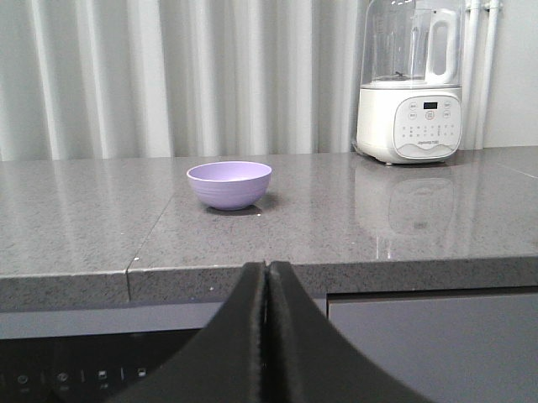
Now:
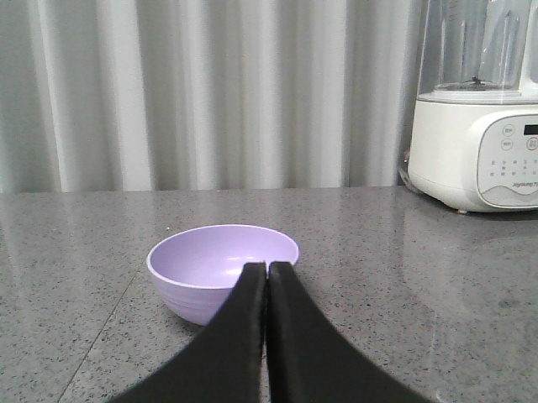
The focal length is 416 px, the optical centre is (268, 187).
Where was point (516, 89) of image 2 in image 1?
[424, 79]
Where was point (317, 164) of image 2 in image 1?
[292, 136]
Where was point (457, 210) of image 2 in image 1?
[385, 163]
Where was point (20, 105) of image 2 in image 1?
[73, 94]
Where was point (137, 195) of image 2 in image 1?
[161, 159]
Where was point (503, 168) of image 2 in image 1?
[411, 131]
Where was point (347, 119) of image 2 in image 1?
[314, 103]
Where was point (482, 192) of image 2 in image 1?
[397, 148]
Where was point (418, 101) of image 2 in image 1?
[361, 89]
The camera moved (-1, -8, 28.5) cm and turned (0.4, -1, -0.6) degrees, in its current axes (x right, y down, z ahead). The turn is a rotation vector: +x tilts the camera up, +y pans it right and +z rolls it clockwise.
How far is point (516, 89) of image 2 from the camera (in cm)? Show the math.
In image 1: (424, 79)
Lens distortion: small
With the camera's turn undone = (424, 79) rotated by (-0.4, 1, 0.6) degrees = (433, 83)
Disparity in x = 433 - 516 = -83 px
Pixels from centre = 433 - 268 = 165 px
Depth = (focal length * move right - pixels from centre * move ahead) / disparity = (416 * (-1) - 165 * 28.5) / (-83) = (-416 - 4702.5) / (-83) = -5118.5 / (-83) = 61.7 cm
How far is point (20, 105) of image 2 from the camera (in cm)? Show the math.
In image 1: (73, 94)
Lens distortion: small
With the camera's turn undone = (73, 94) rotated by (-0.4, 1, 0.6) degrees = (83, 96)
Disparity in x = 83 - 20 = 63 px
Pixels from centre = 83 - 268 = -185 px
Depth = (focal length * move right - pixels from centre * move ahead) / disparity = (416 * (-1) - (-185) * 28.5) / 63 = (-416 - (-5272.5)) / 63 = 4856.5 / 63 = 77.1 cm
